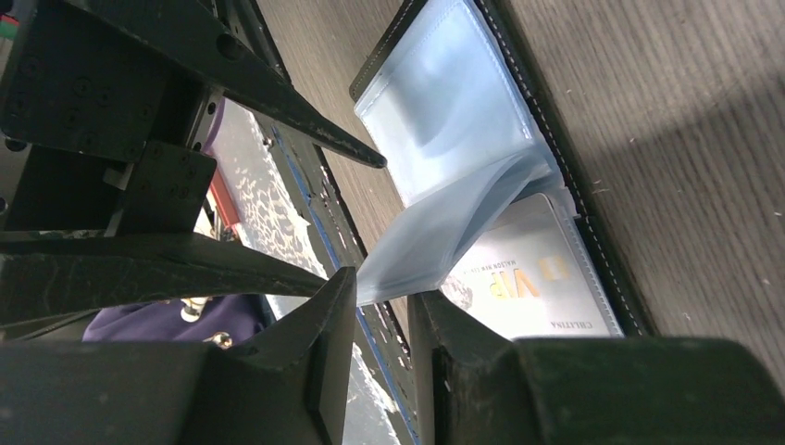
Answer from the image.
Relative to the hand, does the white credit card at pixel <521, 283> fall on the left or right? -> Right.
